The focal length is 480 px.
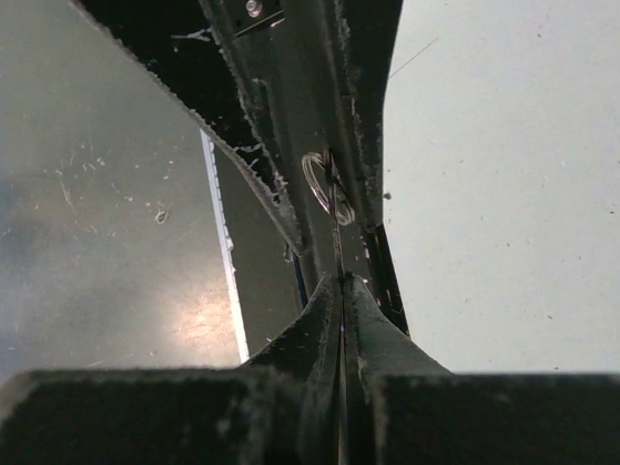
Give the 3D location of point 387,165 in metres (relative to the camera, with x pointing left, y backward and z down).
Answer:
(-0.058, -0.351, -0.049)

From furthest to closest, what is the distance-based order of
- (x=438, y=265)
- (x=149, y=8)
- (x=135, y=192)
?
(x=135, y=192)
(x=438, y=265)
(x=149, y=8)

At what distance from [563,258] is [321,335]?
0.25 m

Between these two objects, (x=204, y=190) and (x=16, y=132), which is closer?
(x=204, y=190)

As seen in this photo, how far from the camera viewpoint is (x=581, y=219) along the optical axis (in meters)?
0.29

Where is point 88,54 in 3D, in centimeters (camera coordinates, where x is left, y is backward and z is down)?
(22.9, -50.9, -18.5)

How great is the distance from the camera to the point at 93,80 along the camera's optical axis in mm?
502

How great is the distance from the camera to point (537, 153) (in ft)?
0.99

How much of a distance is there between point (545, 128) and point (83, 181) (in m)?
0.43

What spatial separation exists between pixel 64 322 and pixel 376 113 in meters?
0.49

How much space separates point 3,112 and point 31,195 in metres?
0.12

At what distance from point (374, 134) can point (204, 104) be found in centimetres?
3.5

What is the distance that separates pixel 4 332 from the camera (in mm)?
542

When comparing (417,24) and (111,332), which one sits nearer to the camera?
(417,24)

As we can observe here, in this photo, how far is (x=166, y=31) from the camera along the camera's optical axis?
0.223 feet

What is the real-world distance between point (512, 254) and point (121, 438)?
1.013 feet

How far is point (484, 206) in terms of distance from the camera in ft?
1.03

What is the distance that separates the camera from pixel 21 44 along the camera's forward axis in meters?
0.57

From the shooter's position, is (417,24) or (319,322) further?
(417,24)

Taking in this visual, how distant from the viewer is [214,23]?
0.07 meters

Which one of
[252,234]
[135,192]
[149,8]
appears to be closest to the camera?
[149,8]

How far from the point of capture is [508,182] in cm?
30.9

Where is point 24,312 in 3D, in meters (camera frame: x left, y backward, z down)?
(0.301, -0.528, 0.085)
